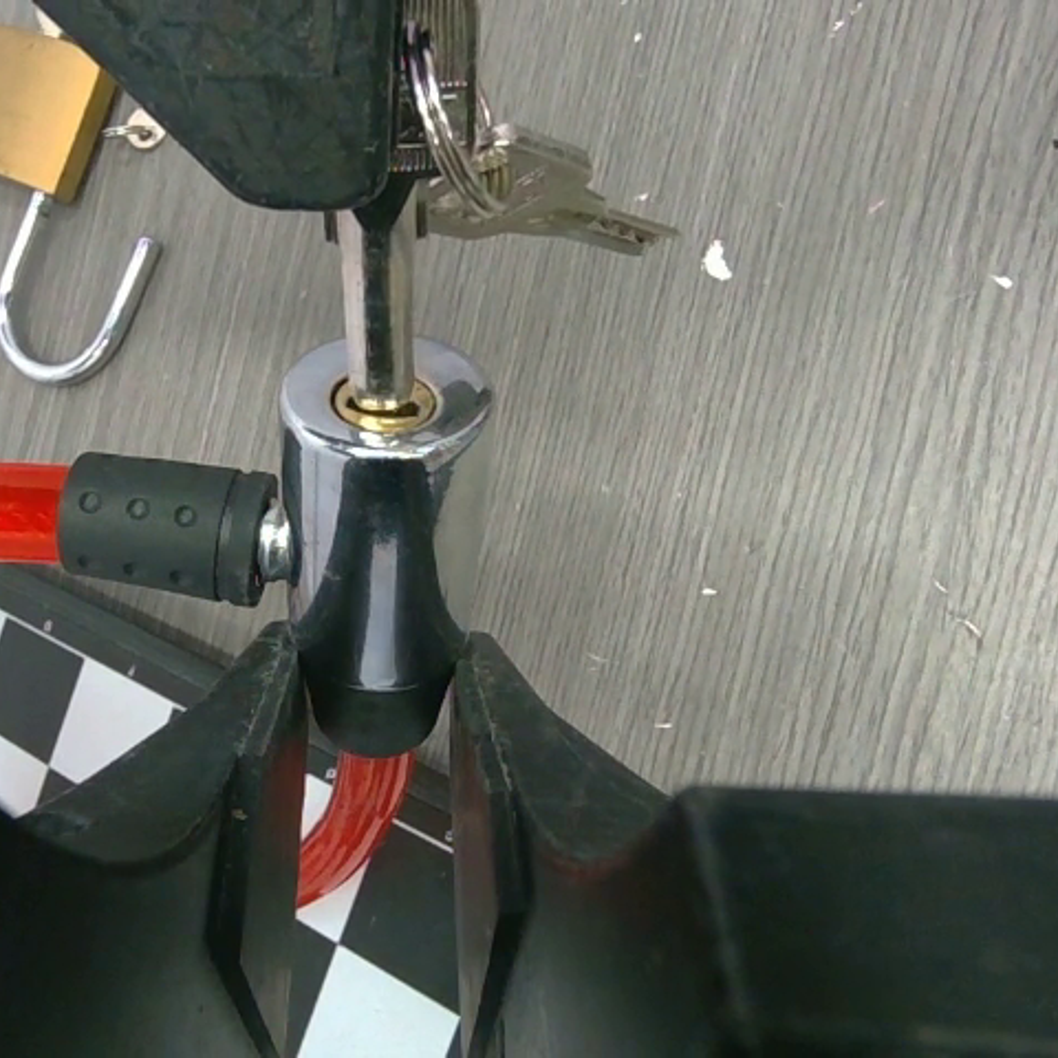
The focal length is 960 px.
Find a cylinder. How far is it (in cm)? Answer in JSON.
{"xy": [380, 479], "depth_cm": 9.9}
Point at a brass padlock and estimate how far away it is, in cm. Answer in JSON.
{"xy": [29, 109], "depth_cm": 32.8}
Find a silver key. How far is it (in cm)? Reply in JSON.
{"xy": [536, 170], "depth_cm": 9.5}
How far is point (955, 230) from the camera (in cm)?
21.8
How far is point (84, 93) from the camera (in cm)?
31.9
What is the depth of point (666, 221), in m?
0.246
